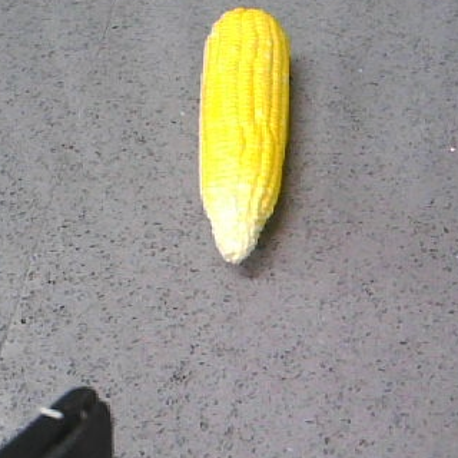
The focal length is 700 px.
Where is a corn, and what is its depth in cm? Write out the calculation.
Position in the image: (246, 49)
Opposite edges: (201, 134), (287, 136)
Size in pixels = √((287 − 201)² + (136 − 134)²) = 86 px
Actual size ≈ 4.6 cm
Distance = focal length × actual size / size in pixels = 700 × 4.6 / 86 = 37.4 cm
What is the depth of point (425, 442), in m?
0.30
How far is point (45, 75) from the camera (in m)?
0.46
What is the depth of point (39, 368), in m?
0.32
